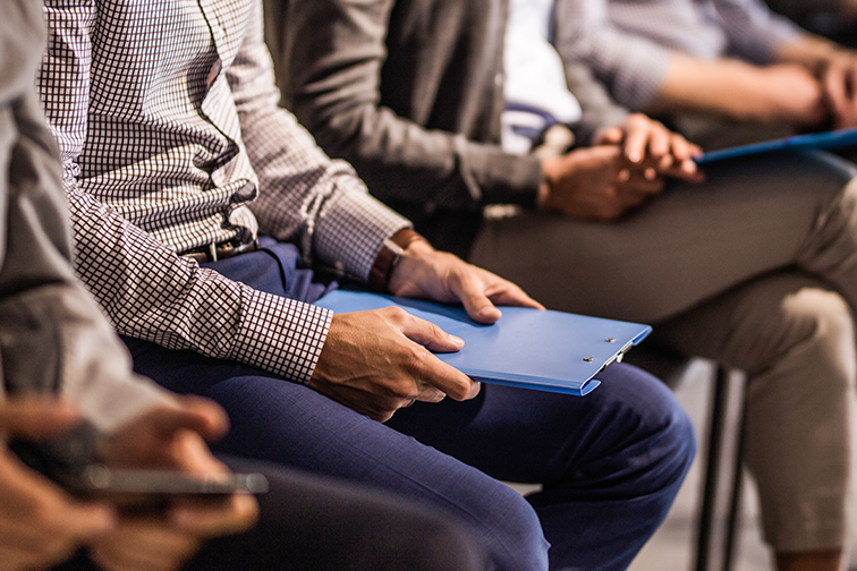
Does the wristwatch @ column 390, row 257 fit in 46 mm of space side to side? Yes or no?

Yes

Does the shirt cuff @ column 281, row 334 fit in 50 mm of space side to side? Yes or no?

No

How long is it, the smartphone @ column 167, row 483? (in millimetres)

Looks like 112 mm.

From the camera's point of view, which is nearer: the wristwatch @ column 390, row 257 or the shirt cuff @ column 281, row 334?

Going with the shirt cuff.

